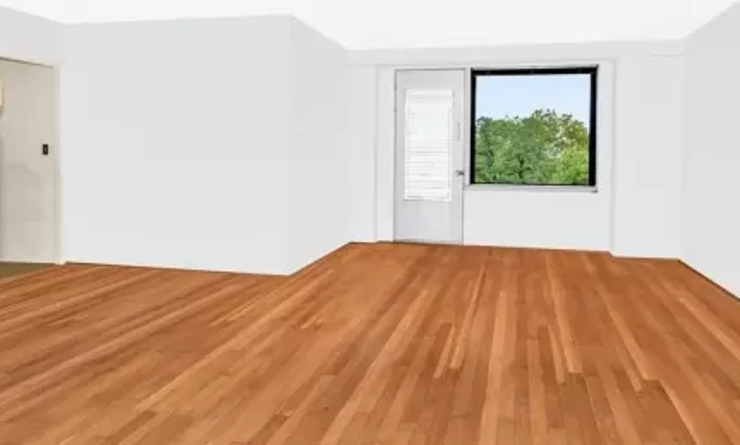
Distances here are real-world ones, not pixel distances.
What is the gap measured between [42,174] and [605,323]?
590cm

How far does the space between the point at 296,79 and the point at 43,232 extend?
330 cm

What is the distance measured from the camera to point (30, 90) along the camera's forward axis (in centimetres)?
639

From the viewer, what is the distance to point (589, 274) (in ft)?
20.7

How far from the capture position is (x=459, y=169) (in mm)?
8144

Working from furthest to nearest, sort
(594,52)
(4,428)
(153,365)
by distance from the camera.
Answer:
(594,52)
(153,365)
(4,428)

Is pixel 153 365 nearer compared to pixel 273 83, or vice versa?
pixel 153 365

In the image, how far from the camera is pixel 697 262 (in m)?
6.48

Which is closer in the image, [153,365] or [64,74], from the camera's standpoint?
[153,365]

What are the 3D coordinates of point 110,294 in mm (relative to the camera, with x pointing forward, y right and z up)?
(5164, -2229, -599)

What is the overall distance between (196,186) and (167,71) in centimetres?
127

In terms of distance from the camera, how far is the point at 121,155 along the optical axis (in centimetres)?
634

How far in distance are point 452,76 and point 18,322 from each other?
5.85m

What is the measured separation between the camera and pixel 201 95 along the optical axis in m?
6.03

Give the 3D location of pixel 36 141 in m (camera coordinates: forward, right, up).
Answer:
(6.47, -3.68, 0.91)

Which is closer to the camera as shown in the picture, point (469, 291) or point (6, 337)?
point (6, 337)

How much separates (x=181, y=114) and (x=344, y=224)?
111 inches

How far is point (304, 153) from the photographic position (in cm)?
640

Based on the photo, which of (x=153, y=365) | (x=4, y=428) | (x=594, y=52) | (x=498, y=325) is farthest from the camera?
(x=594, y=52)

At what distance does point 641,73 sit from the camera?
702cm

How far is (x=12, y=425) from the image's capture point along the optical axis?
272 cm

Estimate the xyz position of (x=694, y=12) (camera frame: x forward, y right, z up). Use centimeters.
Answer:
(556, 318, 206)

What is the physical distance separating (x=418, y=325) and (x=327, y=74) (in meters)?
3.84
